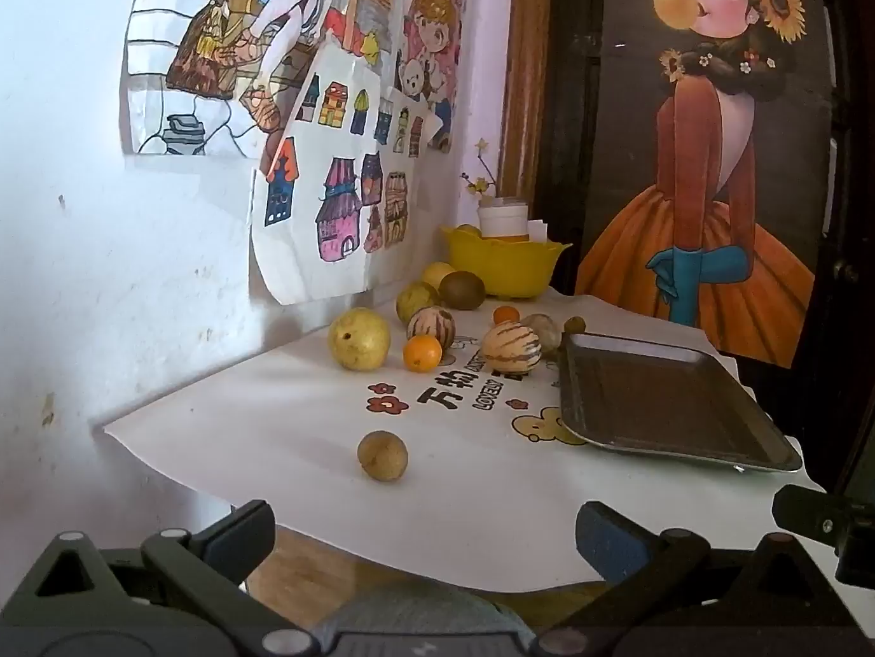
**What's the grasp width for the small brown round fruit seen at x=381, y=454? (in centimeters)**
2.8 centimeters

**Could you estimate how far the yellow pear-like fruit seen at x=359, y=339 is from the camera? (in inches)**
14.6 inches

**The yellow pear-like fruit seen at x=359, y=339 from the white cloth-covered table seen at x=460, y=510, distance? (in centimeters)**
18.1 centimeters

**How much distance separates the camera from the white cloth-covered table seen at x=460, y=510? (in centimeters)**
23.9 centimeters

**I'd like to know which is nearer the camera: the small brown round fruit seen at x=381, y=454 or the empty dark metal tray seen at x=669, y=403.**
The small brown round fruit

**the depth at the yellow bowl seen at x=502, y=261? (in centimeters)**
68.4 centimeters

